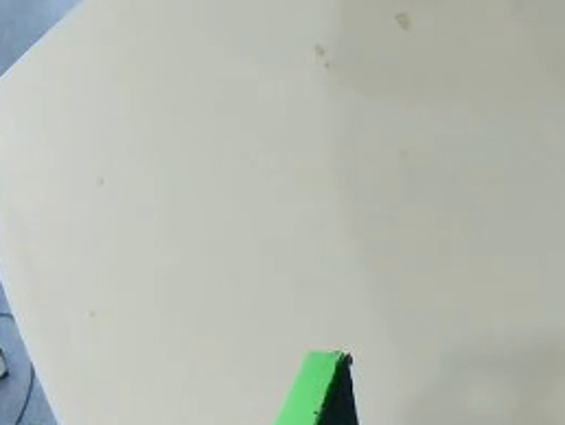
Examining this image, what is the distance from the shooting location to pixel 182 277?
528 millimetres

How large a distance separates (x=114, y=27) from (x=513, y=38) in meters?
0.303

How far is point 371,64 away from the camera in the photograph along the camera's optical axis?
18.83 inches

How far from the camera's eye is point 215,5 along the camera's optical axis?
0.540m

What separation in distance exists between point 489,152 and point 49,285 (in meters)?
0.343

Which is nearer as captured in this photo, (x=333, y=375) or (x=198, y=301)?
(x=333, y=375)

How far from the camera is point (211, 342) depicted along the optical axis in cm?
51.3

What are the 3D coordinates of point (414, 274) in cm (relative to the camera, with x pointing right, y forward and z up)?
(7.5, 45.2, -3.7)

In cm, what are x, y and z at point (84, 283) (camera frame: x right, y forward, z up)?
(-14.5, 56.9, -5.3)

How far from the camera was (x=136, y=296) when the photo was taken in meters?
0.545

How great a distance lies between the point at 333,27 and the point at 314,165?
0.089 m

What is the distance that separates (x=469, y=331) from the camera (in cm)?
43.3

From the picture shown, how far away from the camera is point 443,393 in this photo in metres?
0.437

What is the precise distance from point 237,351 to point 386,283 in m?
0.110

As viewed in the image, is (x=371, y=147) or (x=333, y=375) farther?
(x=371, y=147)

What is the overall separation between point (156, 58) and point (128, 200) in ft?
0.338

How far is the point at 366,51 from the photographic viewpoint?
48.1 centimetres

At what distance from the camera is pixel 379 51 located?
47.7 centimetres

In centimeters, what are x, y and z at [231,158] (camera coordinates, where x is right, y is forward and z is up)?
(-3.4, 52.0, 3.4)

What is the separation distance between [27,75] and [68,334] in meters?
0.211
